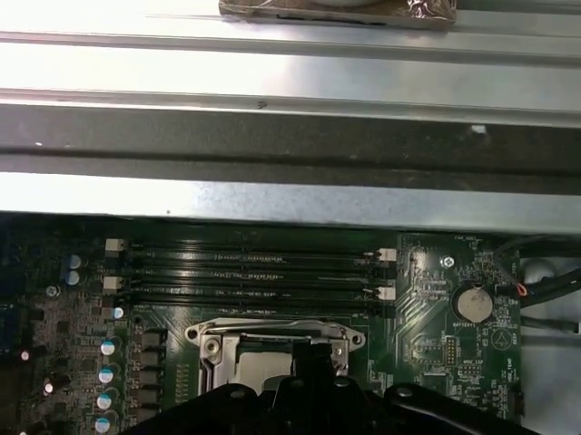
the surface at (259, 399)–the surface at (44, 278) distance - 16 centimeters
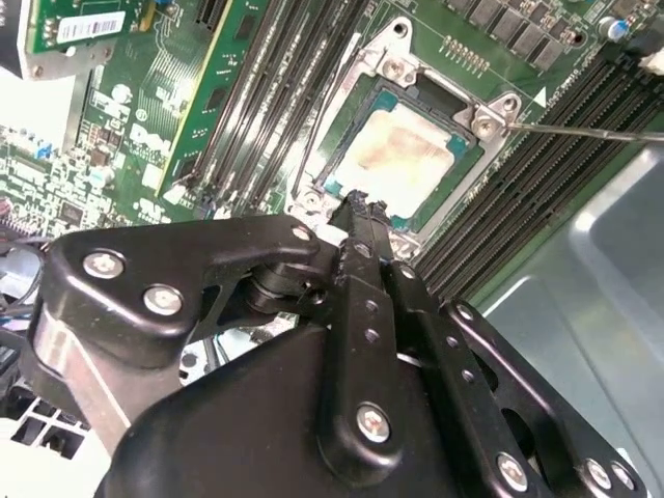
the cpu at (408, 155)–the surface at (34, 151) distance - 18 centimeters
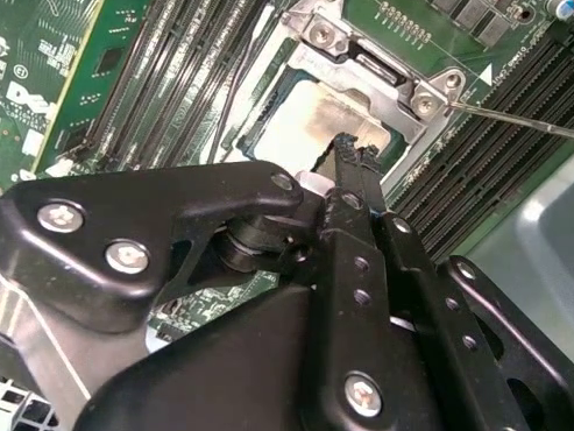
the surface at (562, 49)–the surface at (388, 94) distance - 7 centimeters
